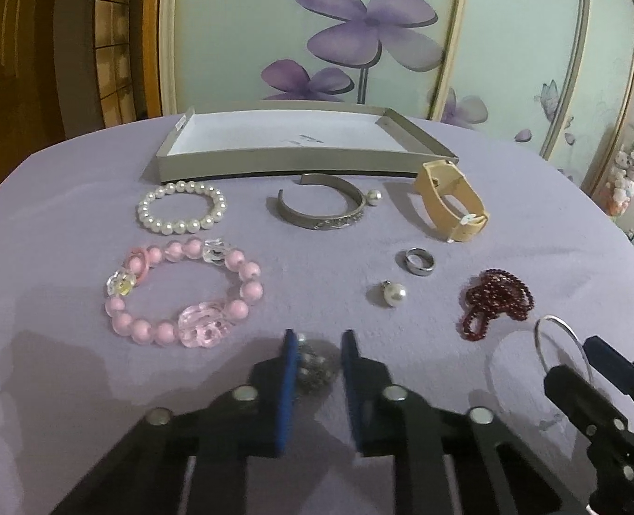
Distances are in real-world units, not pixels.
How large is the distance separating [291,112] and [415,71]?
60.0 cm

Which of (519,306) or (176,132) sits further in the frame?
(176,132)

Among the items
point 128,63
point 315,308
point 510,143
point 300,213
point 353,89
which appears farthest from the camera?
point 128,63

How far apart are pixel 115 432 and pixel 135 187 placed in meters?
0.210

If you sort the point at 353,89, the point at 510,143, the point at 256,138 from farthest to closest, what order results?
the point at 353,89 → the point at 510,143 → the point at 256,138

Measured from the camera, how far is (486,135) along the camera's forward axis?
52.1 centimetres

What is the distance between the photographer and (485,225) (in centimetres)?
21.7

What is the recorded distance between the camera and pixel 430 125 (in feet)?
1.521

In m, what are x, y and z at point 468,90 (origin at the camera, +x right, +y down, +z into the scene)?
(0.539, -0.610, 0.791)

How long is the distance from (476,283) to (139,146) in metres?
0.386

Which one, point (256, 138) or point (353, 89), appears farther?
point (353, 89)

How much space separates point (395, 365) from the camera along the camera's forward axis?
4.92 inches

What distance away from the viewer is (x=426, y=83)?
2.420ft

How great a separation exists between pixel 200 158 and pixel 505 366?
0.259m

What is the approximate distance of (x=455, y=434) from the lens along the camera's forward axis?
2.40 inches

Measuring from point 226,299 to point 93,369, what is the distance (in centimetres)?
8.1

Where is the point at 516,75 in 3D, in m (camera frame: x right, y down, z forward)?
(0.778, -0.733, 0.744)

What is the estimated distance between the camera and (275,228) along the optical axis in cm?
18.9

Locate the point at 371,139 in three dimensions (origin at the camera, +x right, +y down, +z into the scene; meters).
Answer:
(0.069, -0.151, 0.337)

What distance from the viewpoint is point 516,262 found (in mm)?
186

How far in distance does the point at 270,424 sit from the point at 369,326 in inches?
3.36

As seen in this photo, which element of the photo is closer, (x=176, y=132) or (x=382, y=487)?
(x=382, y=487)

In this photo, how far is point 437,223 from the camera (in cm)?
20.5
